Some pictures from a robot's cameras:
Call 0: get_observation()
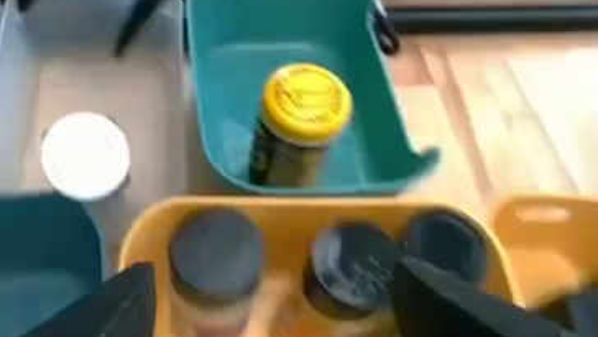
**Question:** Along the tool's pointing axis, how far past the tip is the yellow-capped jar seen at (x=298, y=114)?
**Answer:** roughly 19.3 cm

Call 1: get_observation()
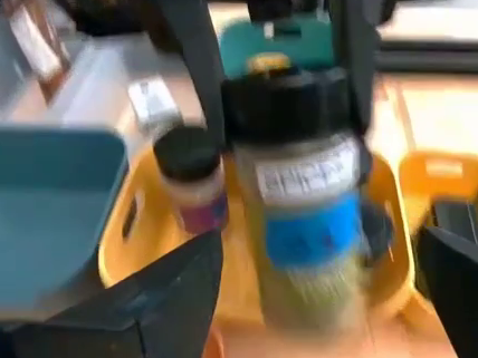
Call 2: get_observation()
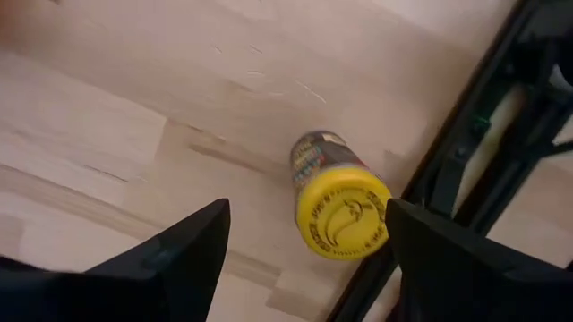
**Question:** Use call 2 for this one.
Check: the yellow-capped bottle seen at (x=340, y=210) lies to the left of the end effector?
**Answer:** nope

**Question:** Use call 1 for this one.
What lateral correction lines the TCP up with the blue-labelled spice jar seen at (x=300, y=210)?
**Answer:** left by 0.3 cm

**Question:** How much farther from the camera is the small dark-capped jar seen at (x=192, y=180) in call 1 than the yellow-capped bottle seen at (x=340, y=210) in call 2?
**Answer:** 9.9 cm

